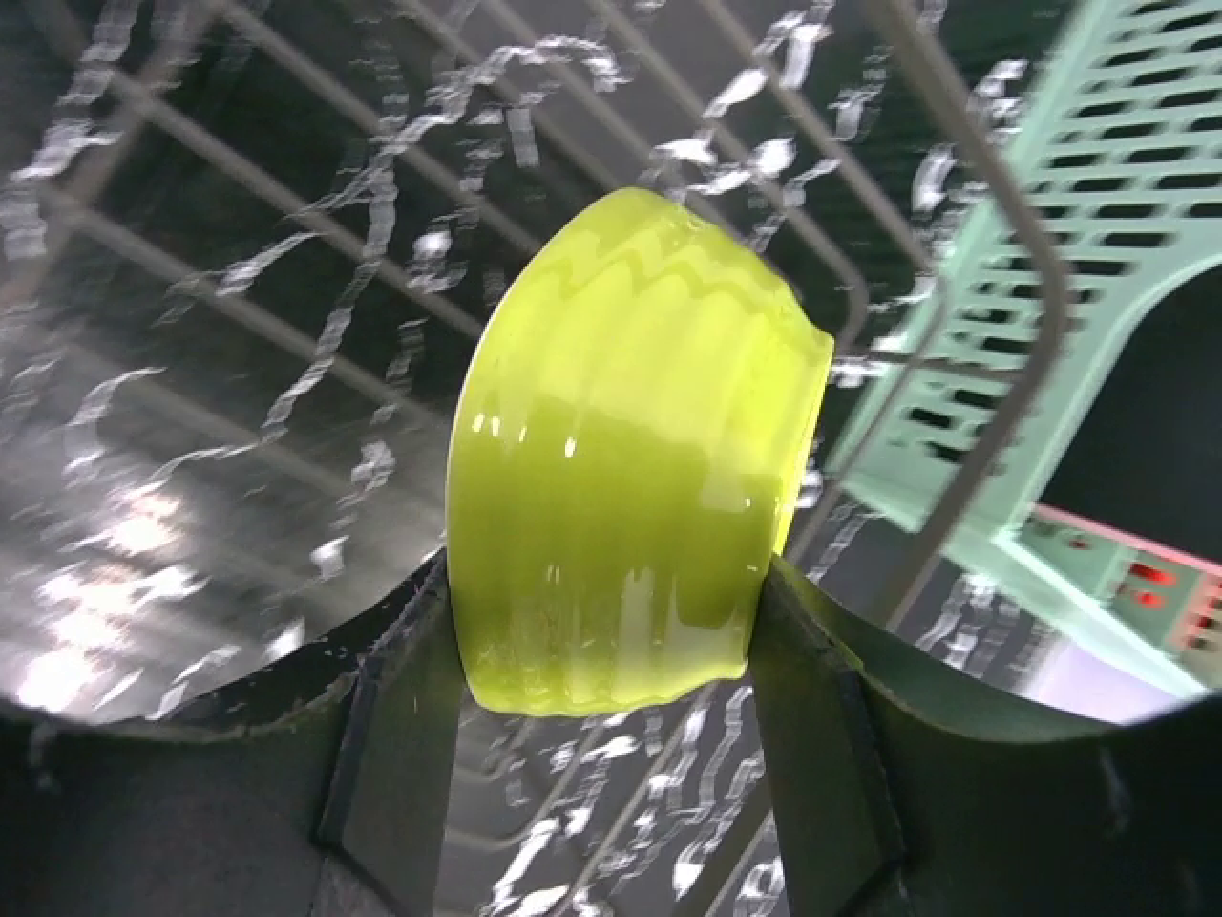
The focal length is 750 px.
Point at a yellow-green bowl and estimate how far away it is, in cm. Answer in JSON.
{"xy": [642, 390], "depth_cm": 11.2}
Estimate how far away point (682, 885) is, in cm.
36.7
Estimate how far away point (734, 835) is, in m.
0.203
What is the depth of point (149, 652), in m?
0.226
